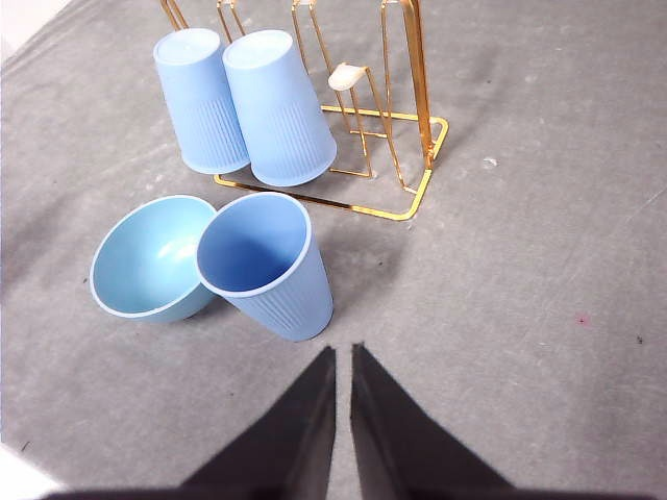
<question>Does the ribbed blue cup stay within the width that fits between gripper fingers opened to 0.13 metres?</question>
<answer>Yes.</answer>
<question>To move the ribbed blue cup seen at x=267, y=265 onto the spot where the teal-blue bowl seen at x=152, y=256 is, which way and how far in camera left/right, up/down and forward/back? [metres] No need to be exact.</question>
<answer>Left: 0.12 metres, up: 0.01 metres, forward: 0.07 metres.</answer>
